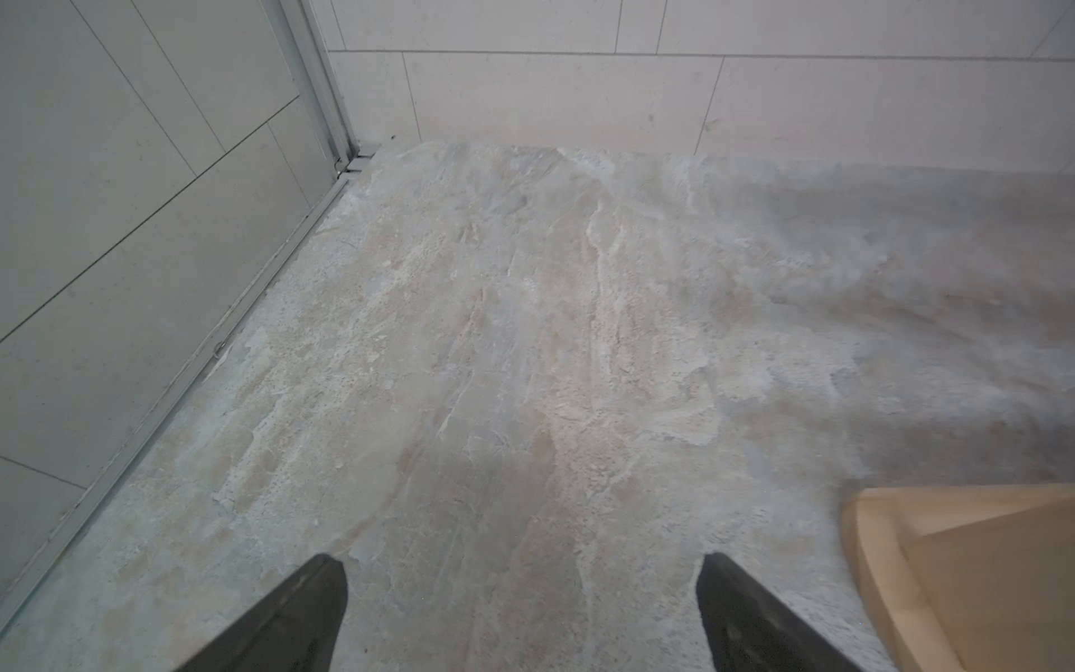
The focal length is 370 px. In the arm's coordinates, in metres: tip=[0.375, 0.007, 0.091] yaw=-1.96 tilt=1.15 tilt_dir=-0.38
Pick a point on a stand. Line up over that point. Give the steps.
Stand: pixel (958, 569)
Spot straight below the gripper: (530, 608)
Offset right in the picture ~ 0.155 m
Offset up in the picture ~ 0.006 m
Picture right, in the arm's axes = (cos(yaw), sin(yaw)) = (cos(-1.96), sin(-1.96)) = (-0.379, -0.925)
Picture up, in the arm's axes = (-sin(yaw), cos(yaw)) = (0.925, -0.379)
Move = offset right * picture right + offset up * picture up = 0.155 * (-0.379, -0.925) + 0.006 * (0.925, -0.379) = (-0.053, -0.146) m
New position = tip + move = (0.375, 0.007) + (-0.053, -0.146) = (0.322, -0.139) m
Distance to move = sqrt((-0.053)**2 + (-0.146)**2) = 0.155 m
Already lined up (within 0.02 m)? 0.155 >= 0.02, so no
